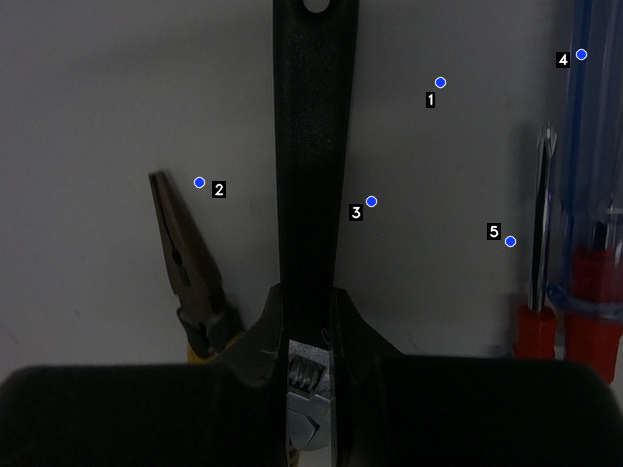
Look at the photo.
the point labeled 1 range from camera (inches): 4
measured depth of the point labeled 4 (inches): 3
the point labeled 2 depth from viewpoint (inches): 6
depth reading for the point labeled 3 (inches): 5
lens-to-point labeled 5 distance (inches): 5
